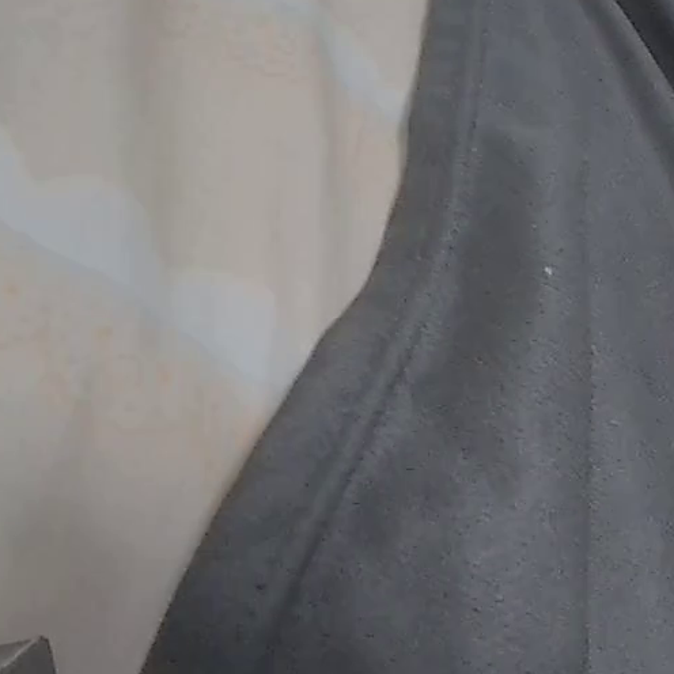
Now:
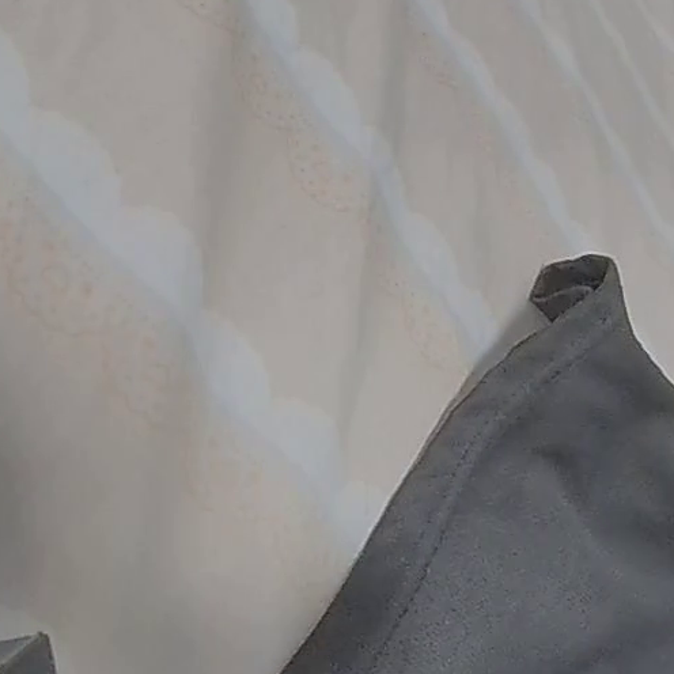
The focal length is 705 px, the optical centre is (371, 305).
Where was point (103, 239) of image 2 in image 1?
out of view
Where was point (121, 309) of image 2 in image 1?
out of view
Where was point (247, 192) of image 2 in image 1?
out of view
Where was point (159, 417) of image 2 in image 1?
out of view
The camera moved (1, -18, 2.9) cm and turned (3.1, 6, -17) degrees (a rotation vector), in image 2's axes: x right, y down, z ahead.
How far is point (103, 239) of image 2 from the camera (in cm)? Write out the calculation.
Same point in image 1: out of view, so can't triangulate
Estimated depth ≈ 13.9 cm
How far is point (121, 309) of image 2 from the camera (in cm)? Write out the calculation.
Same point in image 1: out of view, so can't triangulate
Estimated depth ≈ 13.8 cm
